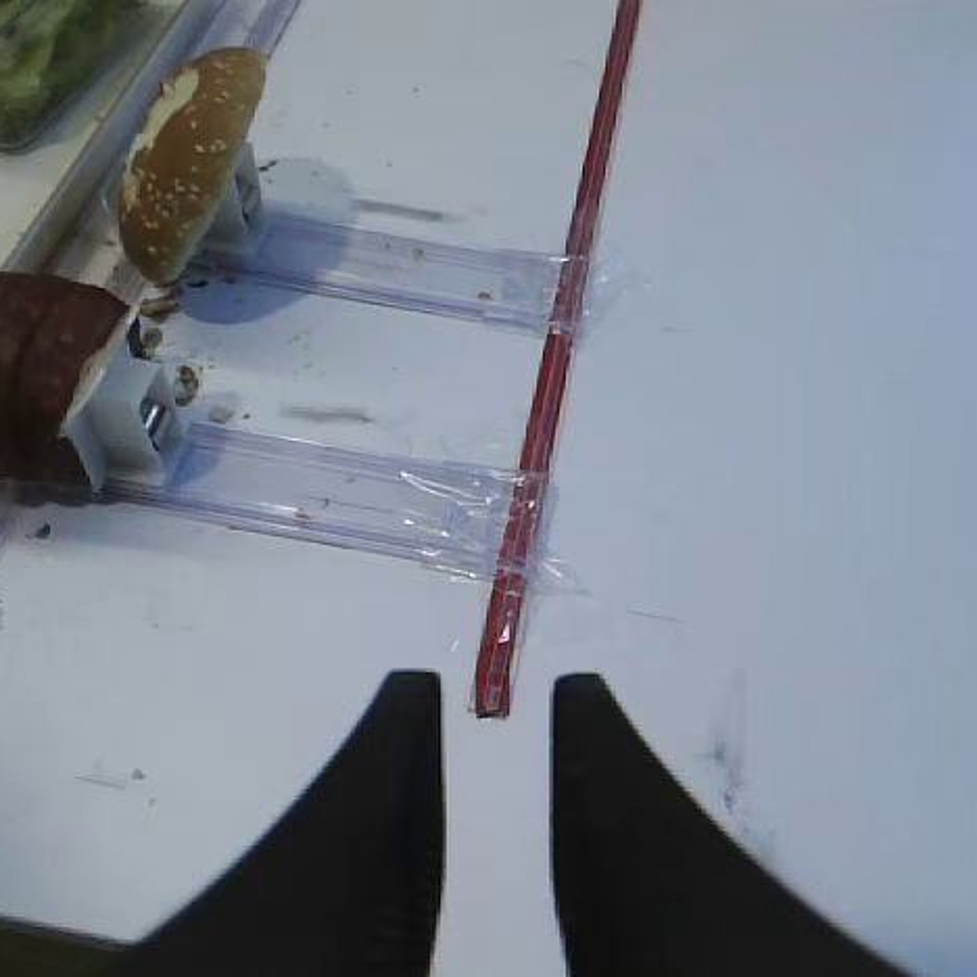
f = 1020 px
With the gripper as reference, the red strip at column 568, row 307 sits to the right.
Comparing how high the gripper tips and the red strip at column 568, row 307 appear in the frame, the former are lower.
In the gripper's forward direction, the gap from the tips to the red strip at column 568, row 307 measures 29.2 centimetres.
